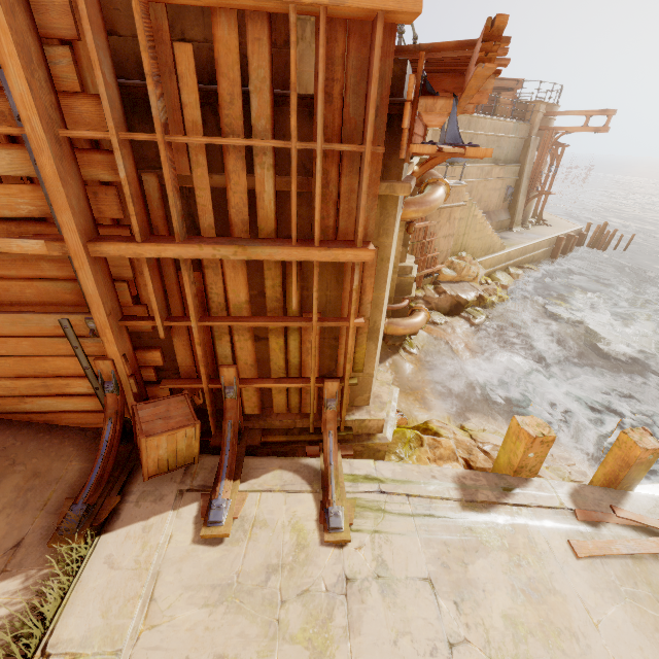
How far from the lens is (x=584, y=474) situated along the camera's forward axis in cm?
704

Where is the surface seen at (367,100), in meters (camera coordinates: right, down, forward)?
(0.32, -1.93, 2.78)

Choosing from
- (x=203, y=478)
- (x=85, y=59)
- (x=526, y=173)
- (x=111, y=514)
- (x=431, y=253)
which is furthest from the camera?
(x=526, y=173)

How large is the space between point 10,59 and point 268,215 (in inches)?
79.1

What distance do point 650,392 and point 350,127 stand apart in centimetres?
1375

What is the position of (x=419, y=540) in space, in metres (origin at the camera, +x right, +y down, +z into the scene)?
(1.02, 2.39, 3.74)

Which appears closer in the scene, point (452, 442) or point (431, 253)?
point (452, 442)

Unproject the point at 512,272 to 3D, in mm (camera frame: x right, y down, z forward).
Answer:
(9854, -3081, 17766)

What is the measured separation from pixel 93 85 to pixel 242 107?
1.18 meters

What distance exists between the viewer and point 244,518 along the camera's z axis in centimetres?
353

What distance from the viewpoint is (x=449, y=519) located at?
4.04 meters

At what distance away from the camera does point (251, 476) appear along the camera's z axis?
395 cm

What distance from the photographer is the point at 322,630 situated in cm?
287

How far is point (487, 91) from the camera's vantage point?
3.56m

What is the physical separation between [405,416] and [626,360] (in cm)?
1034

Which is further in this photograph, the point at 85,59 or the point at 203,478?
the point at 203,478

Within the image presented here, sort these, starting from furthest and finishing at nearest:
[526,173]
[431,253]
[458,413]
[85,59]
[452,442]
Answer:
[526,173], [431,253], [458,413], [452,442], [85,59]

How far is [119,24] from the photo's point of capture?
104 inches

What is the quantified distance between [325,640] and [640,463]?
5105mm

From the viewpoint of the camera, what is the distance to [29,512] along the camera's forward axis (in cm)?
319

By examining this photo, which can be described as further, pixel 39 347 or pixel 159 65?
pixel 39 347

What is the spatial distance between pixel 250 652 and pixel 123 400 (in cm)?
274

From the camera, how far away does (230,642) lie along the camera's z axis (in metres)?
2.68
